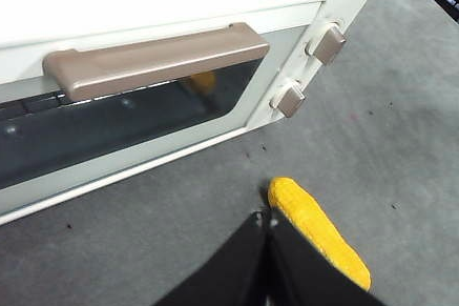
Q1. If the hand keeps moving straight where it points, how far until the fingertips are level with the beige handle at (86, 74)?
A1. Approx. 0.120 m.

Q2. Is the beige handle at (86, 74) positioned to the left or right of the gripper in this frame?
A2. Left for the beige handle at (86, 74).

